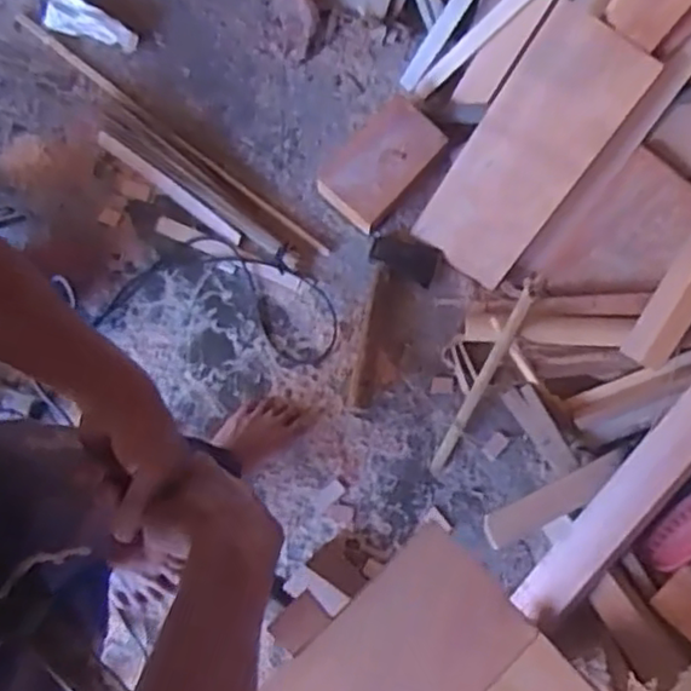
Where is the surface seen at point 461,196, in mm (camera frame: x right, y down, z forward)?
(205, -263, 1324)

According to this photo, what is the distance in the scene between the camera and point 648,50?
108.5 cm

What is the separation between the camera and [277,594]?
1.954 feet

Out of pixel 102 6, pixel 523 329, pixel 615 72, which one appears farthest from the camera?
pixel 102 6

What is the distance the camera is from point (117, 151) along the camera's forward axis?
1359mm

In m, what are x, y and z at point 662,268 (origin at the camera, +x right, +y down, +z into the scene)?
(0.521, -0.128, 1.216)

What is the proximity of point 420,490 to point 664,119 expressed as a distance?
729 millimetres

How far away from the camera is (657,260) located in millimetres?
1222

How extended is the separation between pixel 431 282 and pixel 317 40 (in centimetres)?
50.0

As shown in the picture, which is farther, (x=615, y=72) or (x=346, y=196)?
(x=346, y=196)

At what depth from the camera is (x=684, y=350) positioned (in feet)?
3.990

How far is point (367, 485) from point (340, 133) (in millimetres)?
633

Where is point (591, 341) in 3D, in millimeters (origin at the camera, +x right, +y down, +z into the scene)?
(414, -6, 1253)

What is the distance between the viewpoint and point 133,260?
1352 millimetres

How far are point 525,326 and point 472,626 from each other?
0.746 metres

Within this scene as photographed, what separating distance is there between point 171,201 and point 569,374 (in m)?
0.758

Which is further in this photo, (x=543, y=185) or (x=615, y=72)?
(x=543, y=185)

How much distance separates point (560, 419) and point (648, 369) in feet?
0.545

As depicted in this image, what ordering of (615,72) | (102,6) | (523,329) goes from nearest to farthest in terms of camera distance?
(615,72) < (523,329) < (102,6)

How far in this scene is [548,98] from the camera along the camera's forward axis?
119.8cm

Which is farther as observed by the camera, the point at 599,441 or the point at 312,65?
the point at 312,65

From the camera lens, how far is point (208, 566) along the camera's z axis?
19.55 inches

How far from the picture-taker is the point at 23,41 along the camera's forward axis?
4.611 feet
